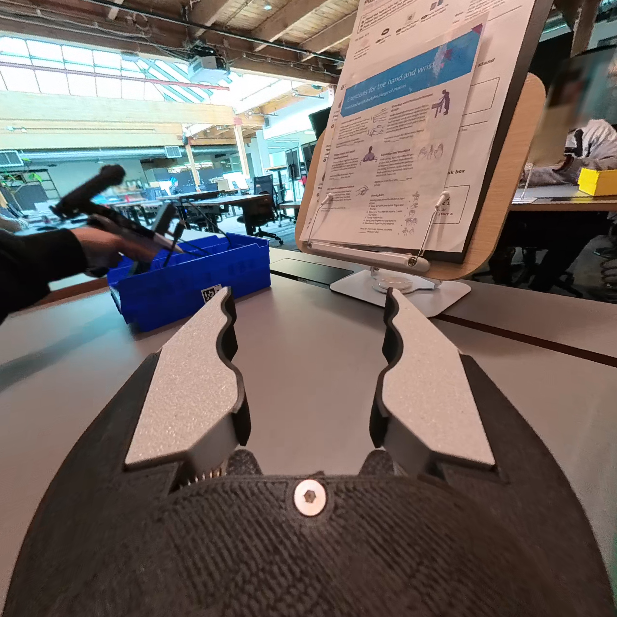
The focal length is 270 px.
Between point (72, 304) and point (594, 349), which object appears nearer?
point (594, 349)

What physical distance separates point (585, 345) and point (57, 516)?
0.46 m

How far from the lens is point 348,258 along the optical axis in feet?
1.41

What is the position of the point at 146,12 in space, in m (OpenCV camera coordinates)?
(-2.199, -4.016, 3.684)

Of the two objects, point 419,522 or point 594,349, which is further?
point 594,349

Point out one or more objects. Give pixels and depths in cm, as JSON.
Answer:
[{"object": "bin", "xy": [184, 289], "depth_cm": 48.3}, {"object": "document stand", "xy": [405, 147], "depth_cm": 37.7}, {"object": "grey table", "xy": [302, 371], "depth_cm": 33.1}, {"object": "yellow box", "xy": [603, 179], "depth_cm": 114.8}, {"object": "hub", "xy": [163, 218], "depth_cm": 54.1}]

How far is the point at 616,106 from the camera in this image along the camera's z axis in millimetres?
2379

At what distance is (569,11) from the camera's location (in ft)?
12.79

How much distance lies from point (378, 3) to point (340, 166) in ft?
0.90

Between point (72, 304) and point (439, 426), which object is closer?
point (439, 426)

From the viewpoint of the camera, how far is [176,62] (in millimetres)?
4637

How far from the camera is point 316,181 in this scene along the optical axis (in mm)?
497

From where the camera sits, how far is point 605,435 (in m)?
0.22

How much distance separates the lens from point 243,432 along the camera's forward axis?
0.253 ft

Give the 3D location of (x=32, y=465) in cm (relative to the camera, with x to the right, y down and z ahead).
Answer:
(-25.9, 14.7, 25.2)

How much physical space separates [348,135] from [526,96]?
24.3 centimetres

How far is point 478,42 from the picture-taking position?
319mm

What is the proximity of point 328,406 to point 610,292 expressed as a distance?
2.51 meters
